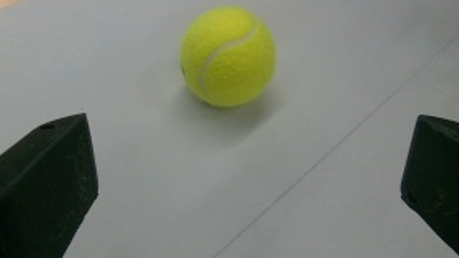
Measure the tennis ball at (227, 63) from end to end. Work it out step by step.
True size ≈ 6.3 cm
Edge pixels: (227, 7), (227, 107)
Apparent size = 107 - 7 = 100 px
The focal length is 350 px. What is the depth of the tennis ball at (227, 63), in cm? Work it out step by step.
Depth = focal length * true size / apparent size = 350 * 6.3 / 100 = 22.1 cm
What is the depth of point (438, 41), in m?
0.32
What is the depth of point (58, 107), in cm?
25.3
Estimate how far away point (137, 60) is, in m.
0.28
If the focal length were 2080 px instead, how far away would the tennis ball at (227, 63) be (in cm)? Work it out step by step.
Depth = focal length * true size / apparent size = 2080 * 6.3 / 100 = 131.0 cm
